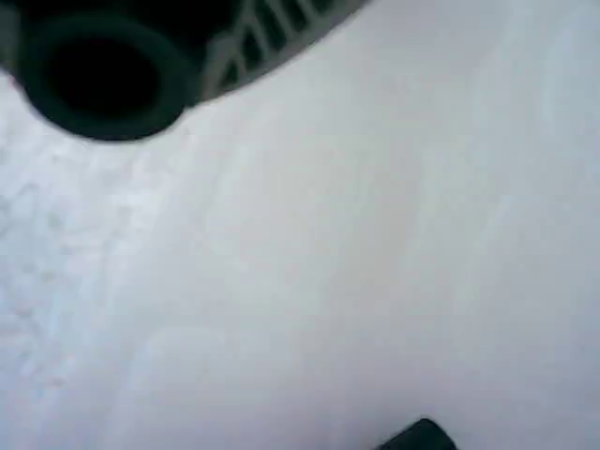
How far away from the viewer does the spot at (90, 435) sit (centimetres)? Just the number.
26.6
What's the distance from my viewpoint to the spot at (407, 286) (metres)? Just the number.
0.253
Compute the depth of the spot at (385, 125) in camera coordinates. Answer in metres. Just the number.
0.235
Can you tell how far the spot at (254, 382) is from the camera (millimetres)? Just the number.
262
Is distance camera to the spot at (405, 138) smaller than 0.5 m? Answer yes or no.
Yes
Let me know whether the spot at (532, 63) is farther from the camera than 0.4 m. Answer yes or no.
No
